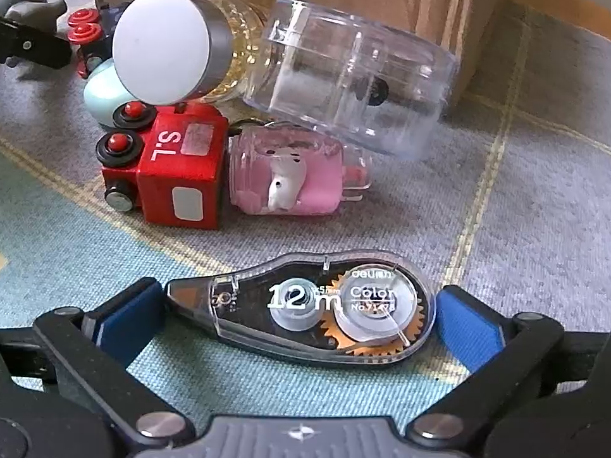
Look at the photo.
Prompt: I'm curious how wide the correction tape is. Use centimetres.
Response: The correction tape: about 3.3 centimeters.

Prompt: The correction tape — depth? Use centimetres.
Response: It's 13.2 centimeters away.

